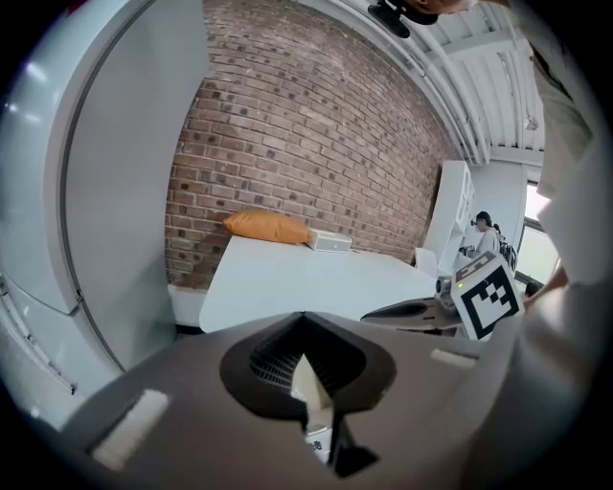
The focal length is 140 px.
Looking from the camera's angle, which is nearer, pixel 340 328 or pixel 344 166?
pixel 340 328

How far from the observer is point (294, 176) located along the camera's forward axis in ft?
2.371

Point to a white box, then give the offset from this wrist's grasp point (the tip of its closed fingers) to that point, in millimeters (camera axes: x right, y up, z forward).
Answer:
[330,242], offset (130, 53, 612)

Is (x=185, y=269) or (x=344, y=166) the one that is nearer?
(x=185, y=269)

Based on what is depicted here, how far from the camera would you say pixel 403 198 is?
1.101 metres

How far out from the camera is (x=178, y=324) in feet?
2.249

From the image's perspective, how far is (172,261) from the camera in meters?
0.617

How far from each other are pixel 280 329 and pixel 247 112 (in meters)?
0.857

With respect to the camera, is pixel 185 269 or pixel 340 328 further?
pixel 185 269

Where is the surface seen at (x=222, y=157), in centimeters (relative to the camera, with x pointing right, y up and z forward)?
(-37.6, 39.8, 56.9)

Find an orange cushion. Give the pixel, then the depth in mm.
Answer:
(269, 227), 592 mm

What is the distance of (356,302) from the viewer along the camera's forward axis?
1.132 feet

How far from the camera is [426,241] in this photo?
1.320 meters

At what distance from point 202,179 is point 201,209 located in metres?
0.141

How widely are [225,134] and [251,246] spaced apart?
548 millimetres

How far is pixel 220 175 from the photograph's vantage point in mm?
594

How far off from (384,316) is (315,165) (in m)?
0.784

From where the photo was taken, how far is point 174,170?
0.502 meters

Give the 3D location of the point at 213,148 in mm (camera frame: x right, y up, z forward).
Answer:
(-418, 436, 540)
